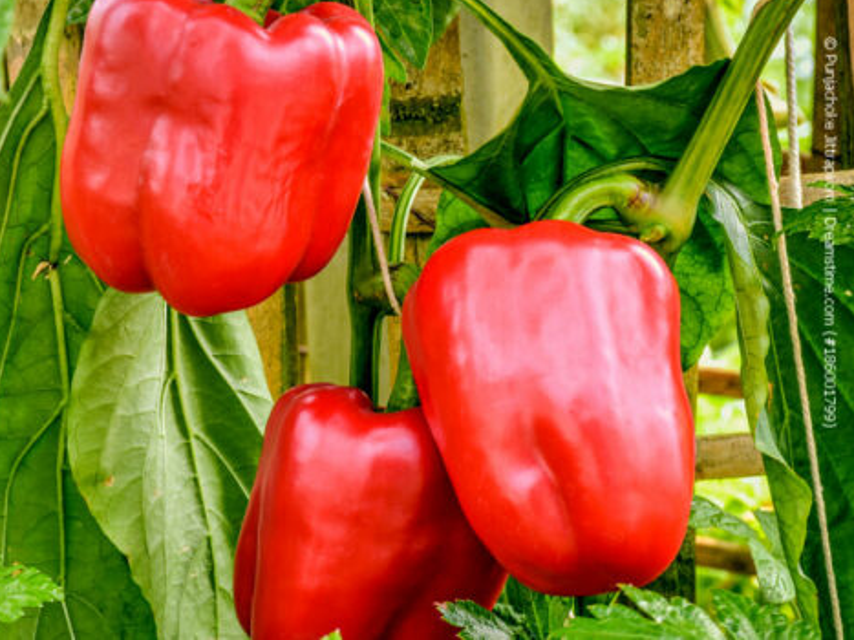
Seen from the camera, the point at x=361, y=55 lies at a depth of 0.470 metres.
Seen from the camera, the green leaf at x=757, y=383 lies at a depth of 0.517 metres.
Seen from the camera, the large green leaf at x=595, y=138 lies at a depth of 0.559 metres.
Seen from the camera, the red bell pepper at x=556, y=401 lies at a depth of 0.455 metres.
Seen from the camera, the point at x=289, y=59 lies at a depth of 0.461 metres.
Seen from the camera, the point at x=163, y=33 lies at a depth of 0.460 metres.
